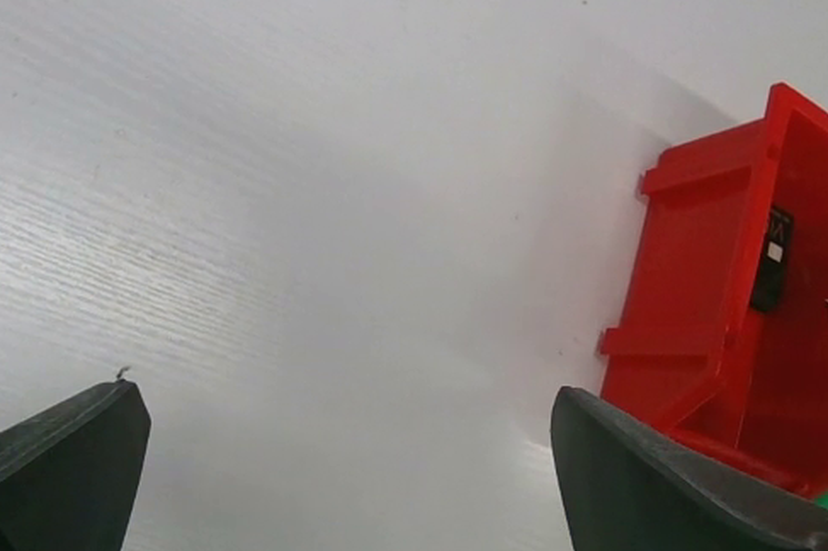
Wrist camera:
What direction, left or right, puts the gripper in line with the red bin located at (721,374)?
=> Confirmed: right.
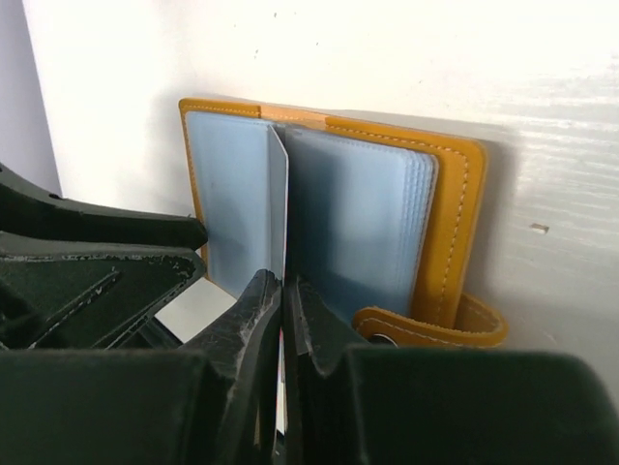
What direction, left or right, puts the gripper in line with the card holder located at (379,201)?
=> Confirmed: right.
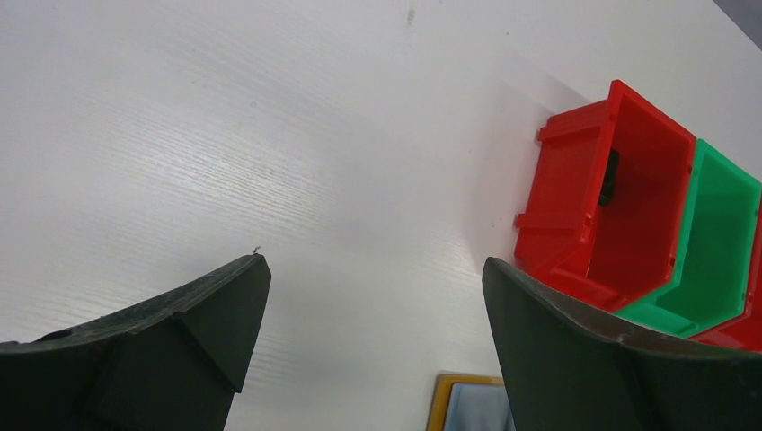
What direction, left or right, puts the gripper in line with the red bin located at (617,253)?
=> Confirmed: right.
